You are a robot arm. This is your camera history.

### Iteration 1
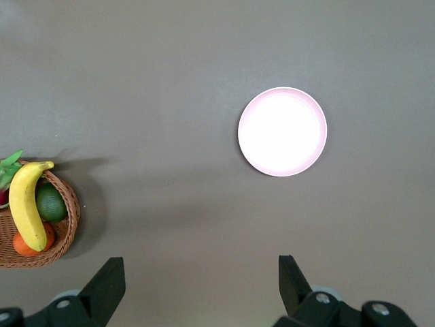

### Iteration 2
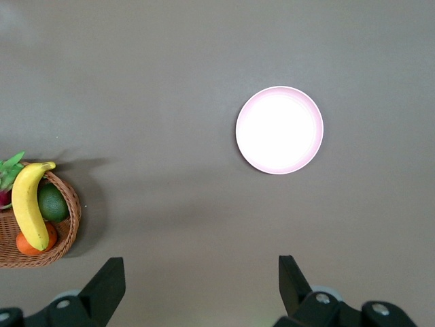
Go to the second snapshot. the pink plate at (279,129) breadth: 197 mm.
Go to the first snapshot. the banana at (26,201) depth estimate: 529 mm.
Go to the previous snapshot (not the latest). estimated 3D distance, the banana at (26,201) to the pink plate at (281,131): 556 mm.
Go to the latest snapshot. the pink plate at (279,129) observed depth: 600 mm.
